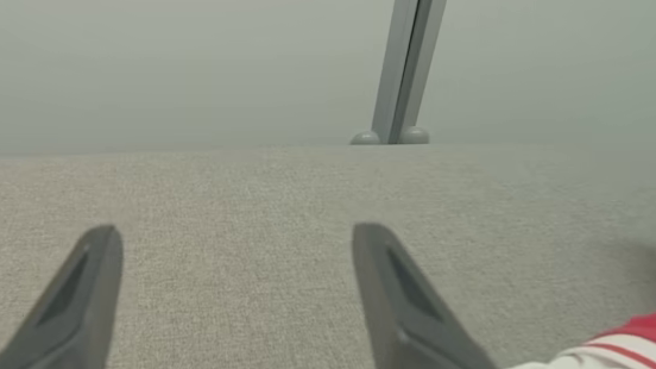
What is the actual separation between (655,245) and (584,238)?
0.139ft

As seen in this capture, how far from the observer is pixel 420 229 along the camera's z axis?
356mm

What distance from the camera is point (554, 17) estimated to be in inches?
30.61

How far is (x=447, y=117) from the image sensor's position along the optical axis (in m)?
0.823

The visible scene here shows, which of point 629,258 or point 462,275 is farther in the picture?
point 629,258

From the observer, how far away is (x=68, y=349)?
73 millimetres

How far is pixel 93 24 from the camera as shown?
62.8 cm

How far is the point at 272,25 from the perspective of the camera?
0.683 metres

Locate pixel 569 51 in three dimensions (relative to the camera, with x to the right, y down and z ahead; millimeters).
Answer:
(312, -173, 809)

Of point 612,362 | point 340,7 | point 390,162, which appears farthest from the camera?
point 340,7

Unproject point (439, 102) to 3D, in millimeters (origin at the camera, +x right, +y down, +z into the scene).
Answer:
(145, -108, 808)

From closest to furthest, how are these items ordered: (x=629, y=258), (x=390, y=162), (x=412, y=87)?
(x=629, y=258)
(x=390, y=162)
(x=412, y=87)

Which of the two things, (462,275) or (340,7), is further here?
(340,7)

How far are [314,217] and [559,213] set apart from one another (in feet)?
0.520

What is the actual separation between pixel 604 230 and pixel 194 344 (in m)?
0.263

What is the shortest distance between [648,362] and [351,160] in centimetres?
26.4

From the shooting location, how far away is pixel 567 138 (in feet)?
2.913

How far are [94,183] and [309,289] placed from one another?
6.86 inches

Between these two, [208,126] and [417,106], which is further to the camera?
[417,106]

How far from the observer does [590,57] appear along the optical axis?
2.700 feet

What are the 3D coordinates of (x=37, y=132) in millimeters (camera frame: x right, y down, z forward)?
(-353, -64, 672)

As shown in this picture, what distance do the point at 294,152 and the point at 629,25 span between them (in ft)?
1.899

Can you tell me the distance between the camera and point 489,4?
0.748 meters
